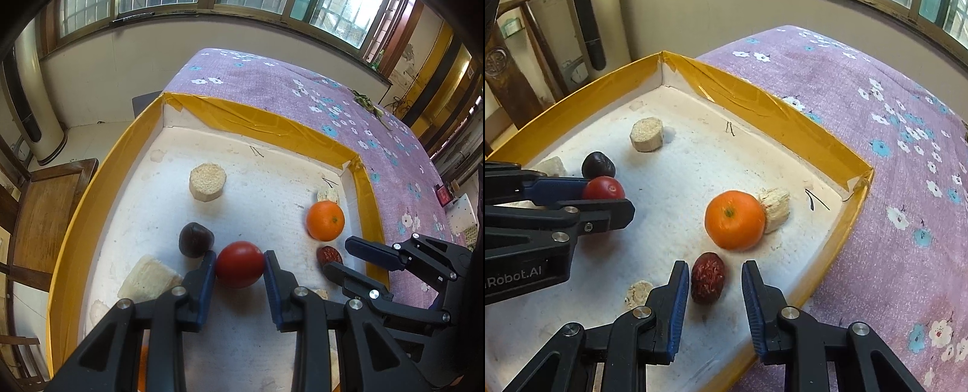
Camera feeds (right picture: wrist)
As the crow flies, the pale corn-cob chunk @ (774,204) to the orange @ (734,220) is 2.9 centimetres.
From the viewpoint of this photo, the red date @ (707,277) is 12.0 centimetres away.
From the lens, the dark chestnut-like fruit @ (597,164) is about 15.0 centimetres away.
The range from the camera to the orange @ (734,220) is 12.6 centimetres.
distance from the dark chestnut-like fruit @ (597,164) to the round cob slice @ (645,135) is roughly 4.4 centimetres
